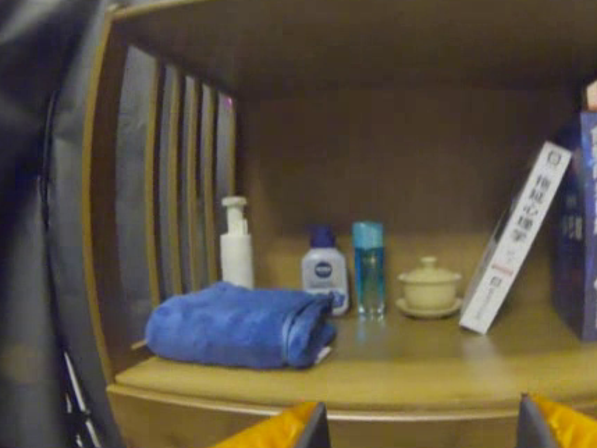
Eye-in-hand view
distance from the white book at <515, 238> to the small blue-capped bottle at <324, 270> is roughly 0.256 m
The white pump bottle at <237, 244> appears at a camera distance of 0.604 m.
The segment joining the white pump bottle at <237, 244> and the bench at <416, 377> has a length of 0.327 m.
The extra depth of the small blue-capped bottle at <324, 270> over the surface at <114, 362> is 0.215 m.
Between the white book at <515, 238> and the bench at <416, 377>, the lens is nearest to the bench.
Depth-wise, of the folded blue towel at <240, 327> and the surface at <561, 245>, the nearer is the folded blue towel at <240, 327>.
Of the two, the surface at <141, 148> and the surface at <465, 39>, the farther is the surface at <141, 148>.
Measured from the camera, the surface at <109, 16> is 0.383 m away.
